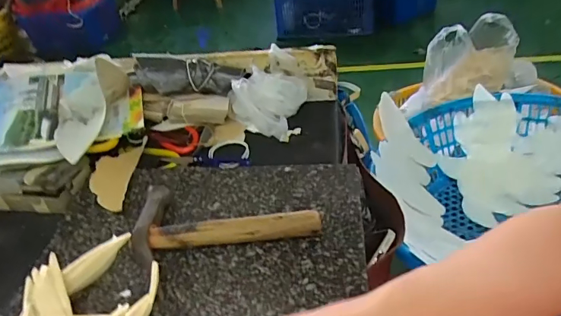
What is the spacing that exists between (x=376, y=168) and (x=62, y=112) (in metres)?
0.496

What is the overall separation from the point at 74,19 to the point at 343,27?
143.4cm

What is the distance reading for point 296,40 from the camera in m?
2.260

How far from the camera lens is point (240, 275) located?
0.426 m

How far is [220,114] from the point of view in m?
0.630

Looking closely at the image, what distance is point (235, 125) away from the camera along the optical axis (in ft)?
2.115

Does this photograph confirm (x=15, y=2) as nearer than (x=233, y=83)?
No

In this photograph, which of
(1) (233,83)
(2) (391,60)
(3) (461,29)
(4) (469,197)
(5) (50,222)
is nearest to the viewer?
(5) (50,222)

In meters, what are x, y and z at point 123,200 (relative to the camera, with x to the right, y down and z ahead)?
(-0.182, 0.049, 0.508)

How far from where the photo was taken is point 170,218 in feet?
1.610

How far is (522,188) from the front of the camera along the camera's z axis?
2.708ft

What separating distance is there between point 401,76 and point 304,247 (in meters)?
1.725

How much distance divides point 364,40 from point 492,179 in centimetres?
127.7

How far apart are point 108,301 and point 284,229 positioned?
7.16 inches

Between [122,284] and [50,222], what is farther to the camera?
[50,222]

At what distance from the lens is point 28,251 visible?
497 mm

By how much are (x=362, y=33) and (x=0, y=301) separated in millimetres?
1888

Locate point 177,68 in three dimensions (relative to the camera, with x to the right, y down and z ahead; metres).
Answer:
(-0.148, -0.128, 0.631)

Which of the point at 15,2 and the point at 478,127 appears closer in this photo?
the point at 478,127

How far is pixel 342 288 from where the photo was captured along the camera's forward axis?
0.404 m

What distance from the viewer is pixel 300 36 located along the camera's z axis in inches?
89.54

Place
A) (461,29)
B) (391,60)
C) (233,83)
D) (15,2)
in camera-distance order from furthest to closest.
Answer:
(15,2) > (391,60) > (461,29) > (233,83)

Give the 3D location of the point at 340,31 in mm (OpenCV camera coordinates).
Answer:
(296, -620, 2149)
